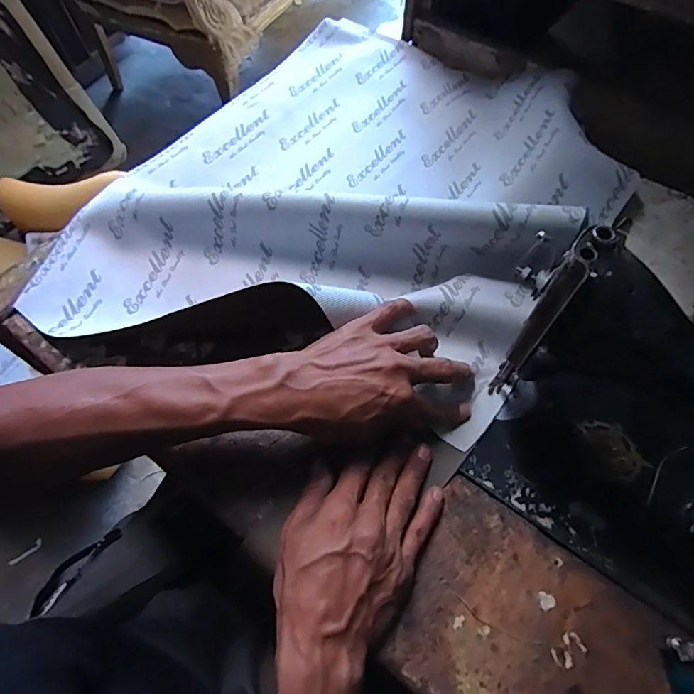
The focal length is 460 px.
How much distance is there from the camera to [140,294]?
0.48 metres

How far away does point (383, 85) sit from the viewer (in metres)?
0.65

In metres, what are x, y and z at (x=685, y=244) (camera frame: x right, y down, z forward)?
(0.366, -0.110, 0.500)

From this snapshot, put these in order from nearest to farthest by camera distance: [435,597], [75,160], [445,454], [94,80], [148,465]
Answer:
[435,597] → [445,454] → [148,465] → [75,160] → [94,80]

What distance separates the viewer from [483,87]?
0.65 meters

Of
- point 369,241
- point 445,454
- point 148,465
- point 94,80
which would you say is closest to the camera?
point 445,454

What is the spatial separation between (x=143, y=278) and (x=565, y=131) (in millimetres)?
490

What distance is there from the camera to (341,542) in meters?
0.32

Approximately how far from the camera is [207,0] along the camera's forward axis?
4.618 feet

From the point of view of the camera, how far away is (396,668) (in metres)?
0.33

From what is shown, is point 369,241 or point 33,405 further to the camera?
point 369,241

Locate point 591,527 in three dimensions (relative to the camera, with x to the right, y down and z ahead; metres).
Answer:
(0.196, 0.145, 0.371)

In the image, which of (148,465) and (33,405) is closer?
(33,405)

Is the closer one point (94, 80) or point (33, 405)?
point (33, 405)

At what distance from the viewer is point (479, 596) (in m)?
0.35

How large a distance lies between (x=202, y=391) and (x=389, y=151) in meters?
0.41

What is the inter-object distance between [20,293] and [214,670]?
43.8 cm

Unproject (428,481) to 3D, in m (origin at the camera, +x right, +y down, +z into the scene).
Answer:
(0.069, 0.114, 0.391)

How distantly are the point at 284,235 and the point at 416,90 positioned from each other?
318 mm

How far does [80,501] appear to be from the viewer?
1.09m

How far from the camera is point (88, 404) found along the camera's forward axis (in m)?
0.32

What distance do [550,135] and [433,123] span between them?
0.15 metres

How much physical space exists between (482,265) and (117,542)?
540mm
